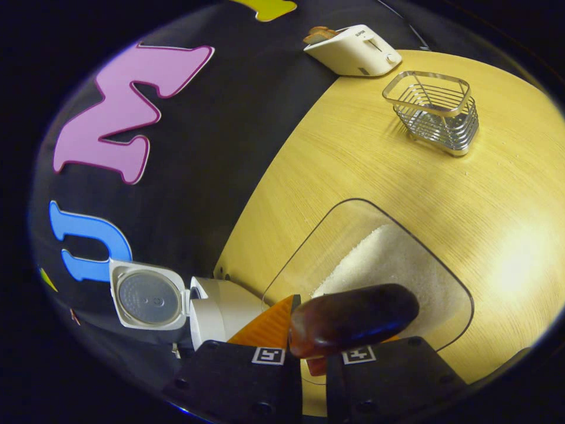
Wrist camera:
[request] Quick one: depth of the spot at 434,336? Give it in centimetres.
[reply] That's 13.0 centimeters.
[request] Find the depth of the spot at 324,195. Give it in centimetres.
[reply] 36.6 centimeters or so.
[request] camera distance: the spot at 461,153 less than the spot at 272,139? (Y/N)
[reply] Y
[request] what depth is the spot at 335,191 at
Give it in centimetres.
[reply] 34.5 centimeters or so.
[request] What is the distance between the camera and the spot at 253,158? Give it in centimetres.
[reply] Maybe 49.7 centimeters.
